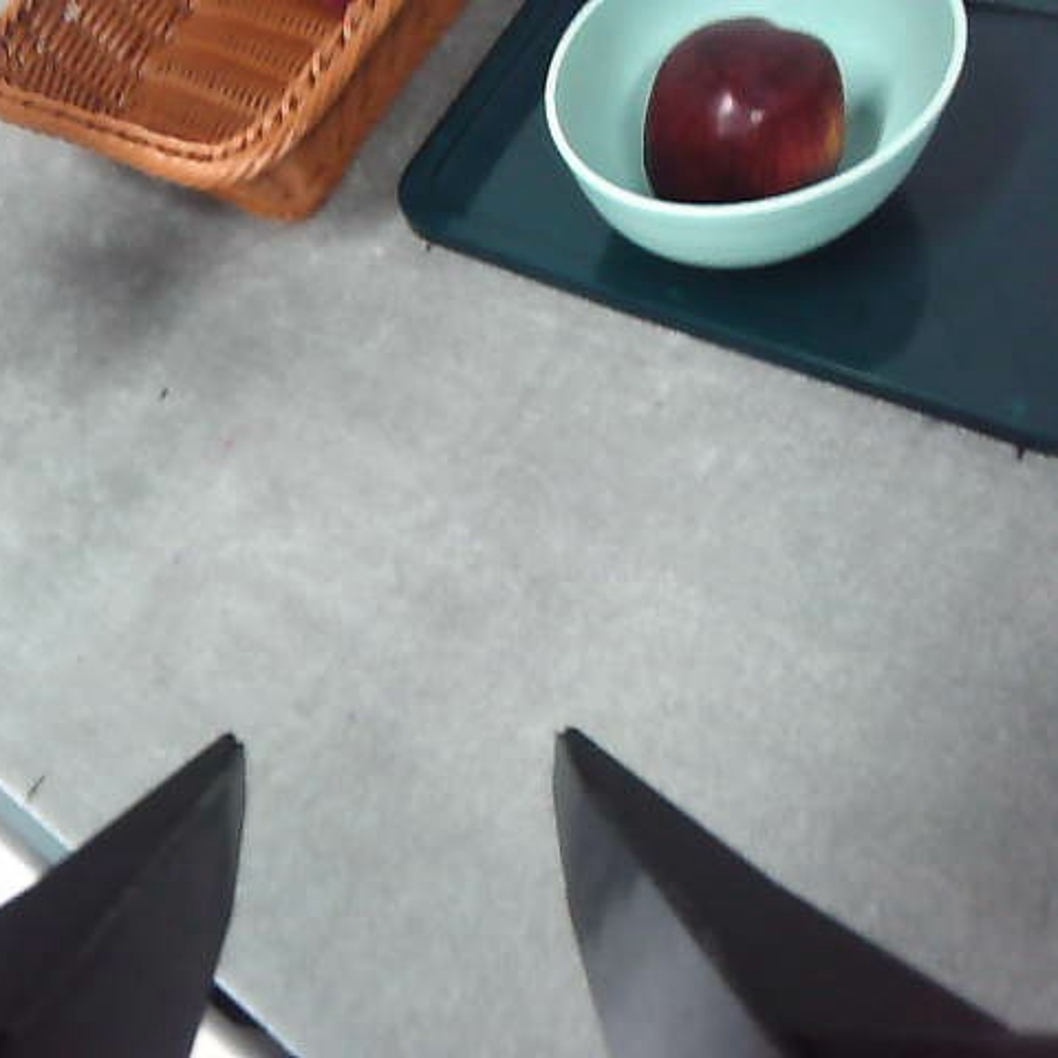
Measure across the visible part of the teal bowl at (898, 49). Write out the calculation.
Real span ≈ 10.6 cm
Edge pixels: (552, 133), (931, 133)
Span in the image = 931 − 552 = 379 px
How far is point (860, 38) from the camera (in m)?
0.328
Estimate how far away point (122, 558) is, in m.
0.377
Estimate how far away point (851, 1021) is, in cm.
6.6
